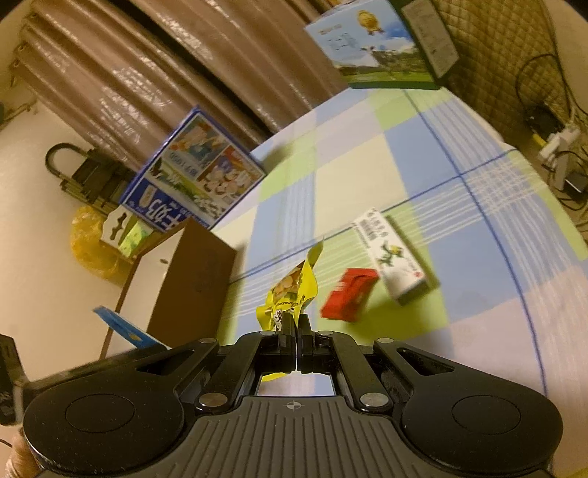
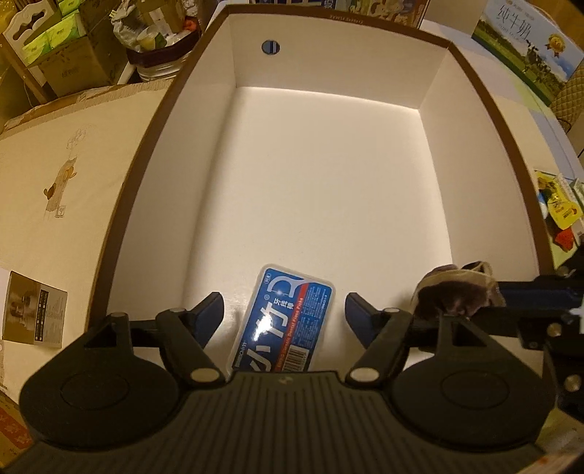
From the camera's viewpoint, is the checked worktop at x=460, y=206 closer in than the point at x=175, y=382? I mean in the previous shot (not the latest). no
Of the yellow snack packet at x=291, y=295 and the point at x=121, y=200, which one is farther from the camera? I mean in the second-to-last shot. Of the point at x=121, y=200 and the yellow snack packet at x=291, y=295, the more remote from the camera is the point at x=121, y=200.
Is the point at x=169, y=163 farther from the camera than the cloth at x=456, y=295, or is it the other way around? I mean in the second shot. Seen from the camera, of the point at x=169, y=163 and the cloth at x=456, y=295 the further one is the point at x=169, y=163.
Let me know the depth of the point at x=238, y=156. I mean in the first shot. Seen from the camera, the point at x=238, y=156 lies at a depth of 571 millimetres.
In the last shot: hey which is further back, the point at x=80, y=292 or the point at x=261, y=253 Of the pair the point at x=80, y=292 and the point at x=261, y=253, the one farther out is the point at x=80, y=292.
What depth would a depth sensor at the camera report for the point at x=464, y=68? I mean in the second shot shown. From the lens, the point at x=464, y=68 is about 192 millimetres away.
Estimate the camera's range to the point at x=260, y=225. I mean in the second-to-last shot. The point at x=260, y=225 appears at a camera distance of 526 millimetres.
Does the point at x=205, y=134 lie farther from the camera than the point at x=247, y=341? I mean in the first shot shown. yes
